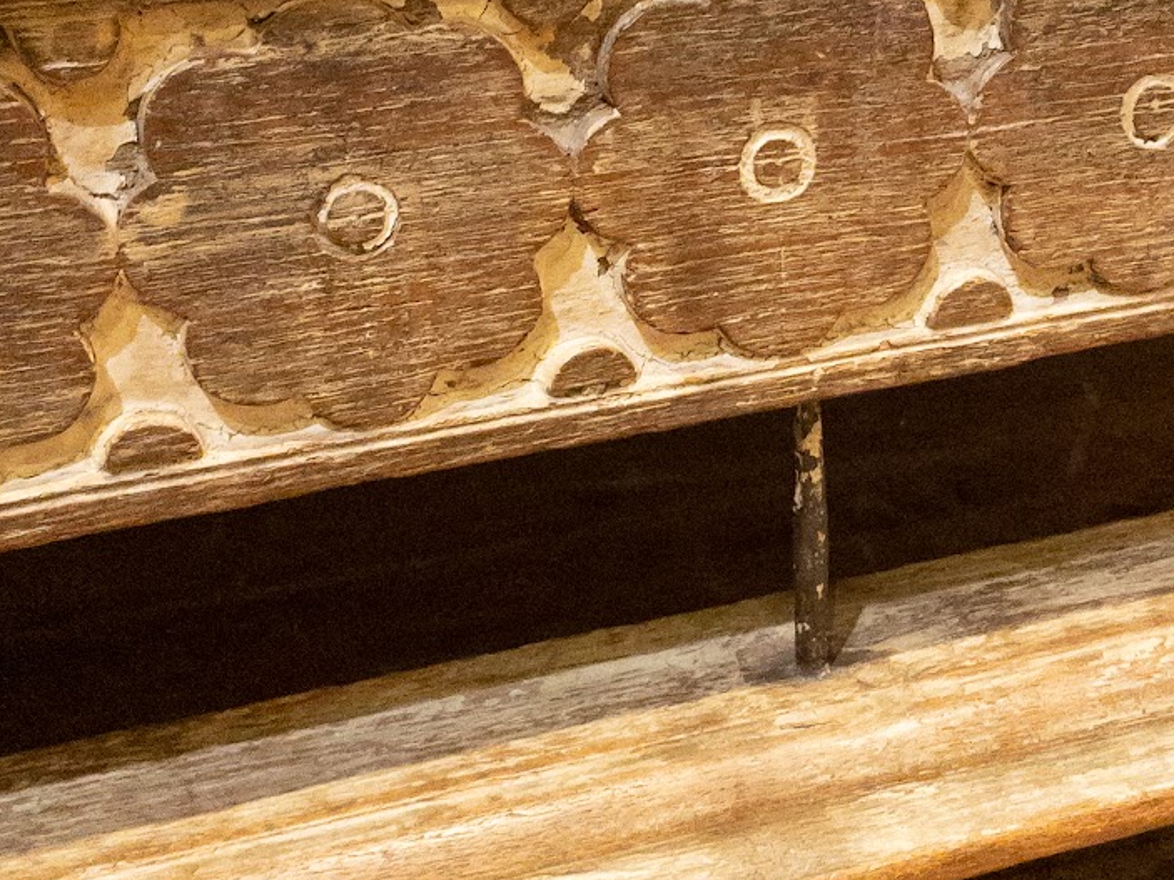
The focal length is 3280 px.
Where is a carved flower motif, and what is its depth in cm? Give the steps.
Location: (344, 207)
Endpoints: (136, 276), (553, 147)
Size in pixels = √((553 − 136)² + (276 − 147)²) = 436 px
Physical size ≈ 8.8 cm
Distance = focal length × physical size / size in pixels = 3280 × 8.8 / 436 = 66.2 cm
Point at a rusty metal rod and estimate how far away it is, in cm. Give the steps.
Location: (812, 545)
Endpoints: (810, 399), (815, 670)
Size in pixels = √((815 − 810)² + (670 − 399)²) = 271 px
Physical size ≈ 6.2 cm
Distance = focal length × physical size / size in pixels = 3280 × 6.2 / 271 = 75.0 cm
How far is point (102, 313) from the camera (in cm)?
65.4
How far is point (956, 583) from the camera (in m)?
0.784
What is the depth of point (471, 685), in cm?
75.5
